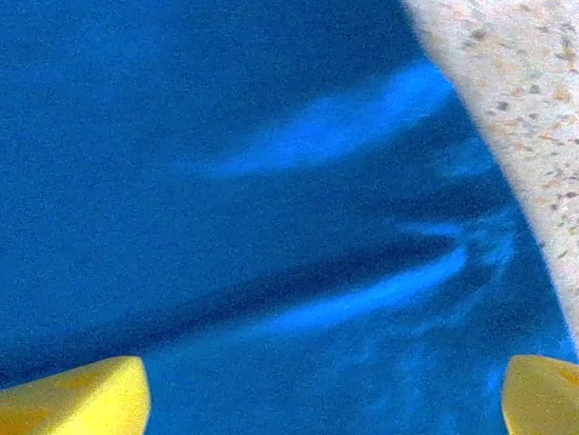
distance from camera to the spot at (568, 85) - 12 centimeters
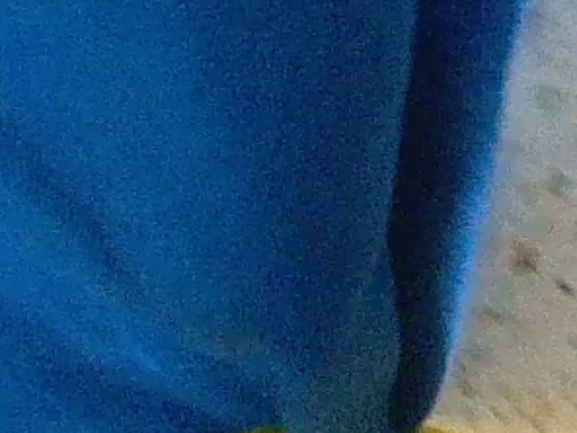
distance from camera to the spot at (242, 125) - 8 centimeters
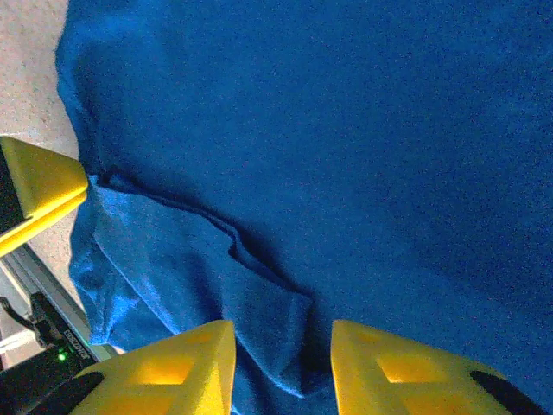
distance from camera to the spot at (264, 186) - 14 centimeters
